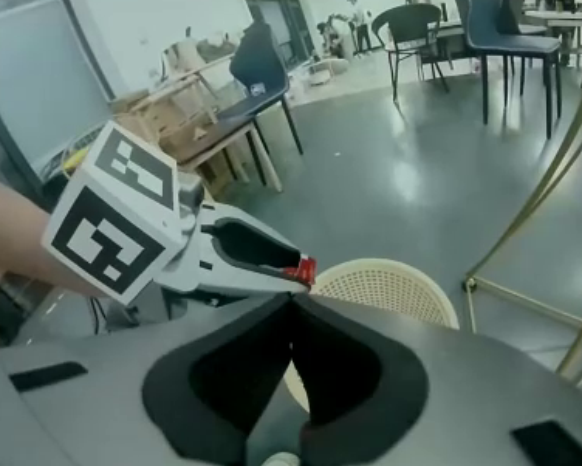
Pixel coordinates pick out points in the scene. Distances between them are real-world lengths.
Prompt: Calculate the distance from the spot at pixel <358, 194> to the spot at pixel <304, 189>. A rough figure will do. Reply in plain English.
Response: I get 11in.

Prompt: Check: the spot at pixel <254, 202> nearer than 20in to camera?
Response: no

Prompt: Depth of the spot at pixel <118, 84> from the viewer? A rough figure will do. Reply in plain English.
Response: Roughly 54in.

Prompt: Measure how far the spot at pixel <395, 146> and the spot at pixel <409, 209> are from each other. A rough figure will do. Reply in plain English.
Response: 20in

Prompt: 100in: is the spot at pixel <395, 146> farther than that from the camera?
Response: no

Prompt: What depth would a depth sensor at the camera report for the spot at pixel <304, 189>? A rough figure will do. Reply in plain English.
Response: Looks like 46in.

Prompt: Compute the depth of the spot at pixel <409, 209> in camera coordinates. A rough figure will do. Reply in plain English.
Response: I'd say 33in.

